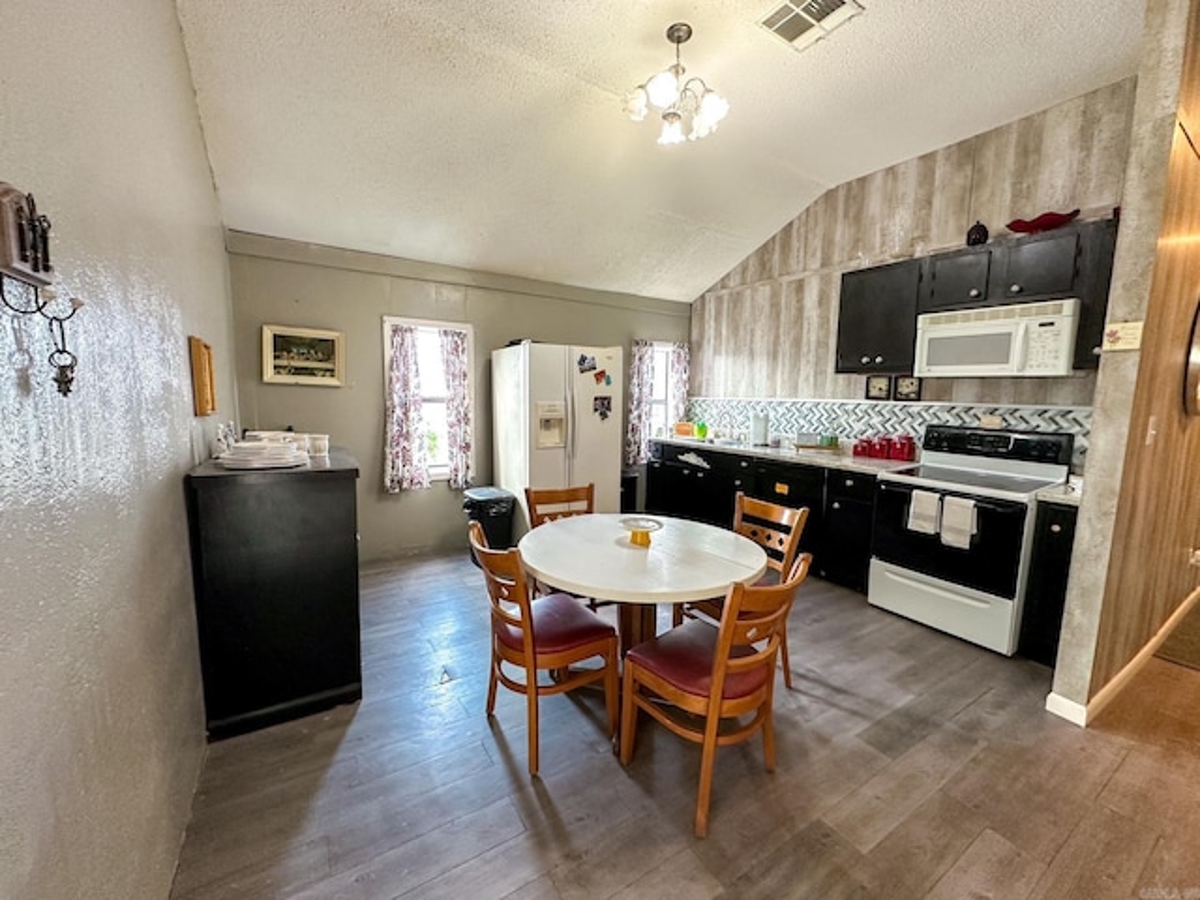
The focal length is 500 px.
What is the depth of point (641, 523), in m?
2.494
